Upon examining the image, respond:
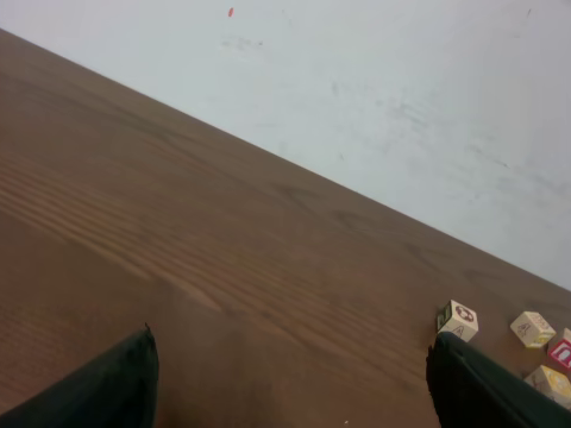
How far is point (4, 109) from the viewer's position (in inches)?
16.97

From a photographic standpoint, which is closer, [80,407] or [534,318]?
[80,407]

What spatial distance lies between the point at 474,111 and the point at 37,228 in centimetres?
53.7

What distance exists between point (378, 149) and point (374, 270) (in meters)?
0.21

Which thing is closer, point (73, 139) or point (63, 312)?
point (63, 312)

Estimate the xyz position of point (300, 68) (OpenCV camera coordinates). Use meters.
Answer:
(0.021, -0.207, 0.548)

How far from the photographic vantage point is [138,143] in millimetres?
484

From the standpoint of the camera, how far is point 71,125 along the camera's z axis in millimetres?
457

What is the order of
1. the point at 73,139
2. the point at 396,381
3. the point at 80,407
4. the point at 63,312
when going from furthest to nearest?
the point at 73,139
the point at 396,381
the point at 63,312
the point at 80,407

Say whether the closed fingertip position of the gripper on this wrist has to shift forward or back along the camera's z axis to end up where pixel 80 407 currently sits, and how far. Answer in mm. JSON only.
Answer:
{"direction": "back", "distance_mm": 31}

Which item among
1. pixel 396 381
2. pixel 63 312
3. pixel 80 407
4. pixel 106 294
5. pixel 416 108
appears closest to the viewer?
pixel 80 407

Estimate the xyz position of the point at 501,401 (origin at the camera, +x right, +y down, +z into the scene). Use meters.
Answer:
(0.037, 0.032, 0.064)

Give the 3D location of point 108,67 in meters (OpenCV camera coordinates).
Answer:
(-0.271, -0.225, 0.595)

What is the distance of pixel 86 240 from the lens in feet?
1.07

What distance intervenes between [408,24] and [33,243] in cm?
48.9

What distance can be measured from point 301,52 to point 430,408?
17.96 inches

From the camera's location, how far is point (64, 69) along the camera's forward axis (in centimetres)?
57.0

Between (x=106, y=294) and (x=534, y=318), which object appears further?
(x=534, y=318)

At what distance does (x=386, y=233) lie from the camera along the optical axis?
1.780ft

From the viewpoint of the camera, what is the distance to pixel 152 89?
60.0cm

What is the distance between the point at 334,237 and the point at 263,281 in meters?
0.15

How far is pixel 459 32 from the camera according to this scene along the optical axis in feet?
1.62

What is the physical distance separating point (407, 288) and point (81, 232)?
0.35m

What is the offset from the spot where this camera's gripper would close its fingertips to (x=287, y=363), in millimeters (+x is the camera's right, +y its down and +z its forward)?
(0, 83, 208)

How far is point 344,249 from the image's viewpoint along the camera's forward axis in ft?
1.54

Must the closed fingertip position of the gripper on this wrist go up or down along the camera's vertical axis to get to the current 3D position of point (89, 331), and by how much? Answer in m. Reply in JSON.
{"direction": "down", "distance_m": 0.045}

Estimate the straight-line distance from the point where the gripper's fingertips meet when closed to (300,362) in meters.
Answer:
0.23
